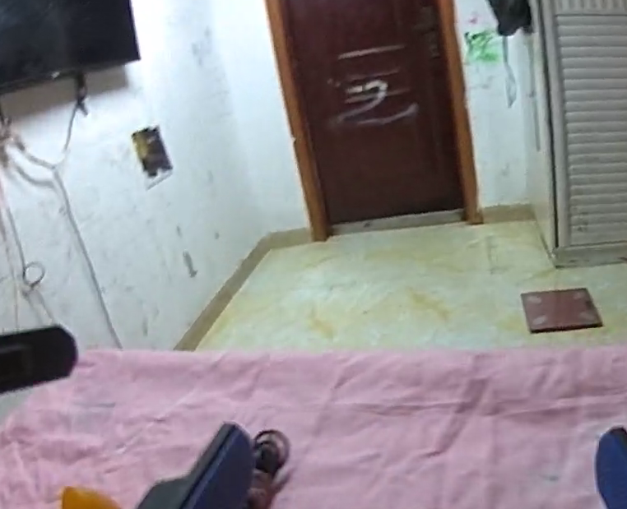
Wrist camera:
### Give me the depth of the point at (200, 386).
0.37 m

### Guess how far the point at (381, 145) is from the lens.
2.64 m

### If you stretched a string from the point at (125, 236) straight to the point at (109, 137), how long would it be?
0.35 m

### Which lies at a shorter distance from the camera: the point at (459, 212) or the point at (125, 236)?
the point at (125, 236)

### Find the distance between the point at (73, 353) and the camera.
0.17 m

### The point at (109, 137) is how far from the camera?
1.67 m

